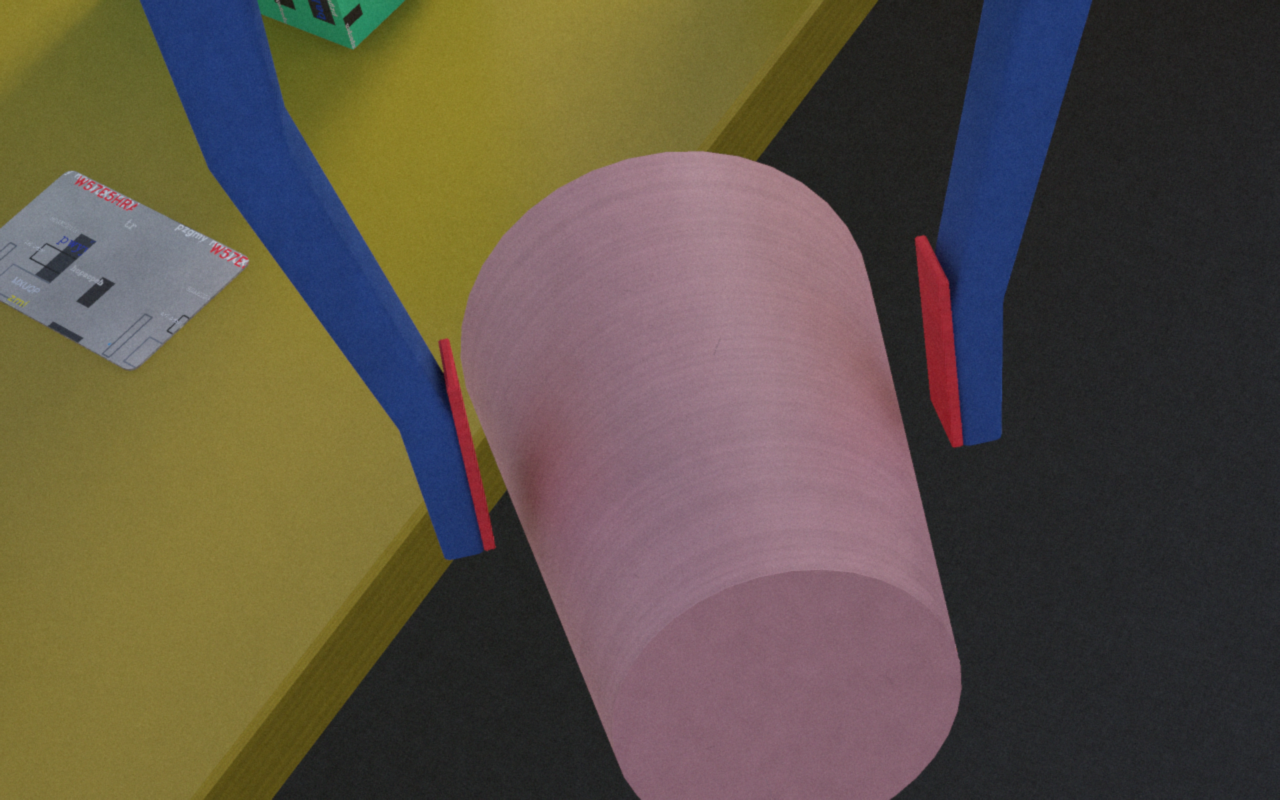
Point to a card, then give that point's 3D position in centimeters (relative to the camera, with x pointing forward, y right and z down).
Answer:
(109, 269), at (79.9, -16.7, -4.1)

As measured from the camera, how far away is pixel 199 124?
0.339m

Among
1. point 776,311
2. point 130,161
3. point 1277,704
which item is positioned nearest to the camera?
point 776,311

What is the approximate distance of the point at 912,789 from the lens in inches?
55.47

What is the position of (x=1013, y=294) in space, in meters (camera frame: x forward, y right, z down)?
(1.641, 0.241, -0.068)

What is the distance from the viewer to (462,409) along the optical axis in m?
0.374

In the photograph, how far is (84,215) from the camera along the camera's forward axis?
81.8cm

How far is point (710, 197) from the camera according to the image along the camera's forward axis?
41.1 centimetres

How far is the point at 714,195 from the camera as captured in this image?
412 millimetres

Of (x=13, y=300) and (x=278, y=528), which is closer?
(x=278, y=528)

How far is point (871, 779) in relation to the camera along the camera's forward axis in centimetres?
37.1

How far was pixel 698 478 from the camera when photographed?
1.188ft

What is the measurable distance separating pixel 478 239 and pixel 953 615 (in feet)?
2.488

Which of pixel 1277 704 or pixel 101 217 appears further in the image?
pixel 1277 704

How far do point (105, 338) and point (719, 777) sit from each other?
455 millimetres

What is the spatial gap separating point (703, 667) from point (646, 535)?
21mm

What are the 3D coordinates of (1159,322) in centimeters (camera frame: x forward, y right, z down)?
(160.5, 32.8, -4.9)

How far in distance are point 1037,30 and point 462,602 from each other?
1.221 metres
